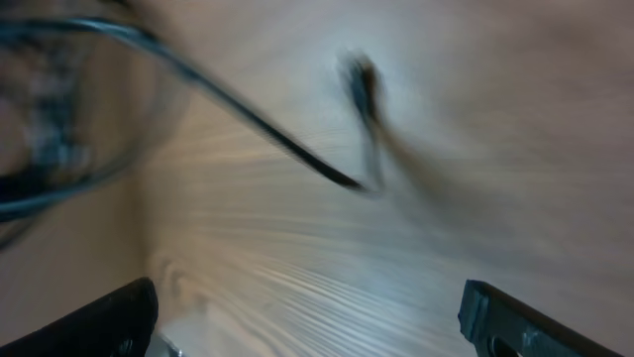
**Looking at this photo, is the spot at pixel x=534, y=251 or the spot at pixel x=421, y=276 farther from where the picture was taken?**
spot at pixel x=421, y=276

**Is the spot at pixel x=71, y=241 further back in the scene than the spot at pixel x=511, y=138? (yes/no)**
yes

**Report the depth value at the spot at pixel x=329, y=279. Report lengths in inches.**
12.5

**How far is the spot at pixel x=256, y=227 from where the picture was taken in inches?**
15.8

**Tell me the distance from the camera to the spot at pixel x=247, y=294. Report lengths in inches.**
17.4

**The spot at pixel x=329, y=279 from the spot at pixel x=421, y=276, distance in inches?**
4.1

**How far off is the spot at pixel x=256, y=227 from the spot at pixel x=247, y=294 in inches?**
4.2

